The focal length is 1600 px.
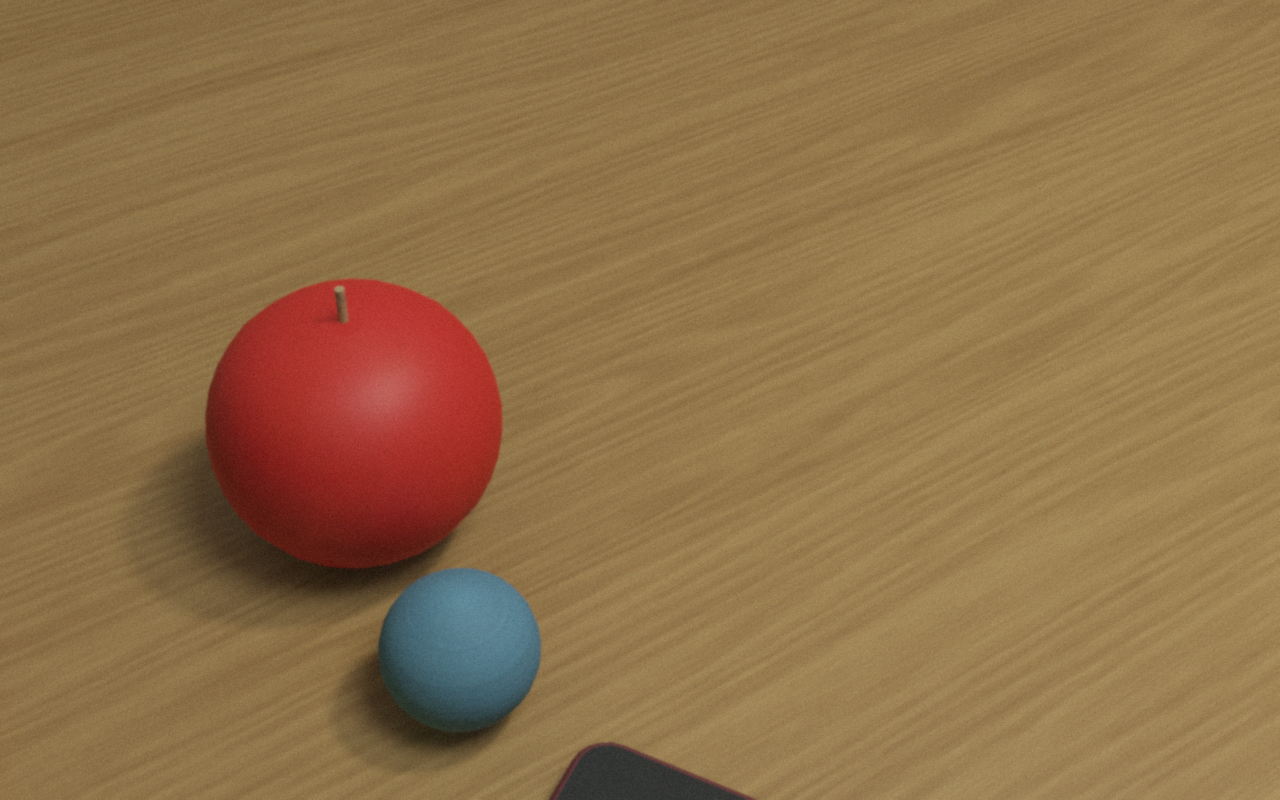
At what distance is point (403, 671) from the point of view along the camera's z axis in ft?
1.239

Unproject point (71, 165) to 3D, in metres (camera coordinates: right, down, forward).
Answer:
(-0.201, -0.083, 0.568)

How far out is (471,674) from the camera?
374 millimetres

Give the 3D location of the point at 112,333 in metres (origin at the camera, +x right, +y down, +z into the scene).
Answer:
(-0.166, -0.021, 0.504)

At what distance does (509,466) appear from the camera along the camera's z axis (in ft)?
1.533

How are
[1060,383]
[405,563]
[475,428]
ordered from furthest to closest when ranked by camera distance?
[1060,383] → [405,563] → [475,428]

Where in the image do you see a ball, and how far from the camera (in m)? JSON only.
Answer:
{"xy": [459, 649], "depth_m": 0.374}

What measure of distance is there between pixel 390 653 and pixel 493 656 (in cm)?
2.5

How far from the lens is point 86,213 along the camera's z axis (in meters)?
0.548

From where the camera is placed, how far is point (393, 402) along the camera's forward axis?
1.289ft

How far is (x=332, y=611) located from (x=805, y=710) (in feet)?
0.417

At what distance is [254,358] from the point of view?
0.400 metres

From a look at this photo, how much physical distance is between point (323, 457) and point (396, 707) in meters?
0.067

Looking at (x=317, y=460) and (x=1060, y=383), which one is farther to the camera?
(x=1060, y=383)

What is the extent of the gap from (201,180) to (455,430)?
0.212m

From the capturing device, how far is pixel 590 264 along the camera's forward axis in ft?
1.760

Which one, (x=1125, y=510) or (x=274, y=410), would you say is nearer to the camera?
(x=274, y=410)

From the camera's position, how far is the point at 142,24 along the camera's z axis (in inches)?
25.13
